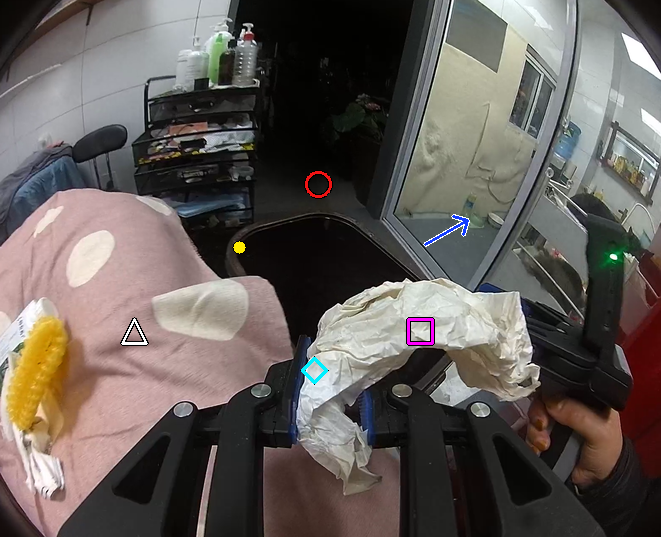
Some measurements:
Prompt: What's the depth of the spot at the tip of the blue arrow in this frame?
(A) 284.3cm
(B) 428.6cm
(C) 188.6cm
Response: (C)

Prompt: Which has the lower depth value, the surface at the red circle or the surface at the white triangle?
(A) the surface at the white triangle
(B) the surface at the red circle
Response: (A)

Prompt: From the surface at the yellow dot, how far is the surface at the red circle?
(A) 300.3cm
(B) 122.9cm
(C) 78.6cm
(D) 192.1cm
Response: (D)

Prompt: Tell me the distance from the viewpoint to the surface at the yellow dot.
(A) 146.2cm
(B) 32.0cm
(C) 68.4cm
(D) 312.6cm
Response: (B)

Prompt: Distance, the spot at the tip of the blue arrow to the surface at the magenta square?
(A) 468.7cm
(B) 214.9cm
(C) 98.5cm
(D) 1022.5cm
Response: (B)

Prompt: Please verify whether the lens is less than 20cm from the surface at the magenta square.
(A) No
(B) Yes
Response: (B)

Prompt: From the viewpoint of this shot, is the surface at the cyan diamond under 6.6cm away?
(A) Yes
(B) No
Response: (B)

